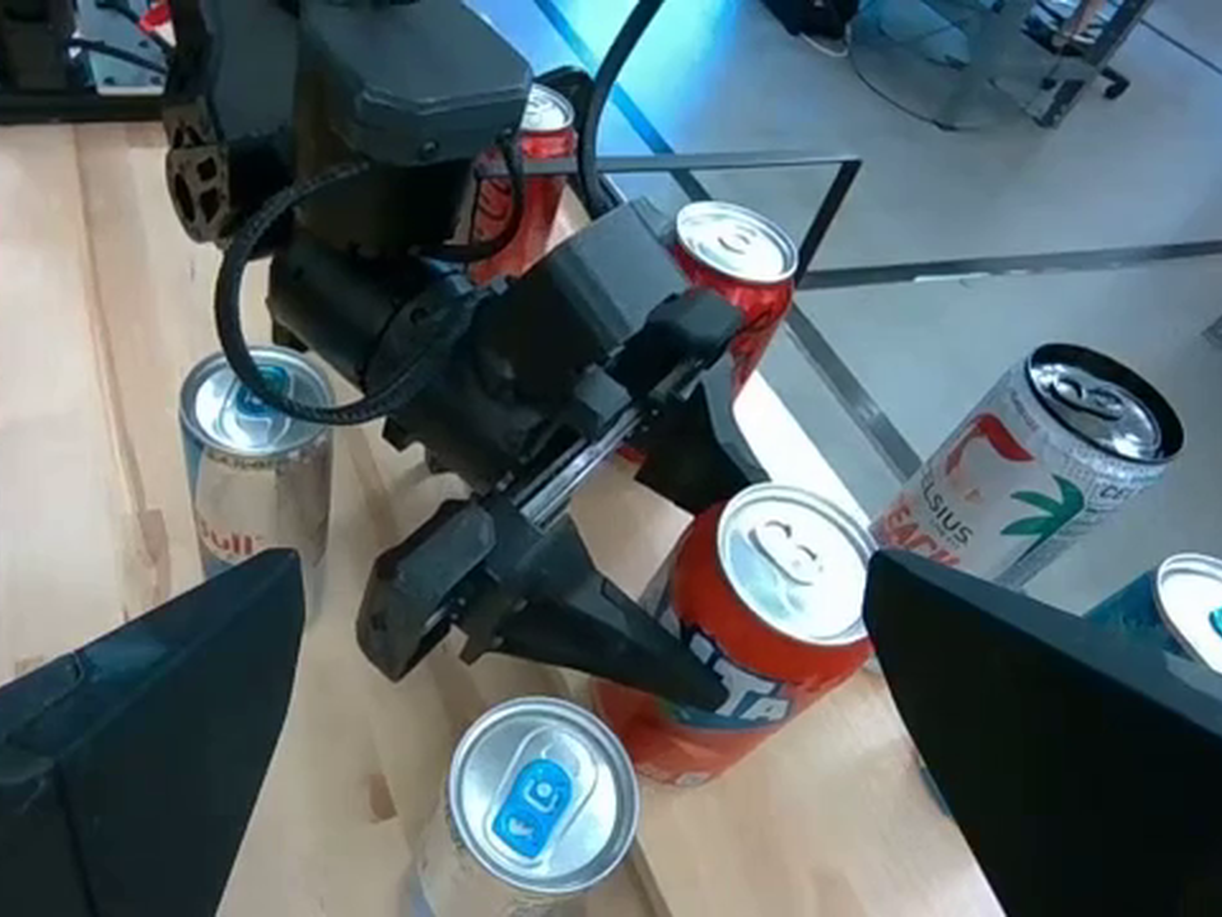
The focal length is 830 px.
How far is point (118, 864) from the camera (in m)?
0.066
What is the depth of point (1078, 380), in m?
0.277
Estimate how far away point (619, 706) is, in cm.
29.9
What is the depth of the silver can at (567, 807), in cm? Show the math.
Actual size ≈ 5.4 cm
Edge pixels: (439, 807), (637, 807)
Apparent size = 637 − 439 = 198 px
Distance from the camera = focal length × actual size ÷ apparent size = 830 × 5.4 ÷ 198 = 22.6 cm
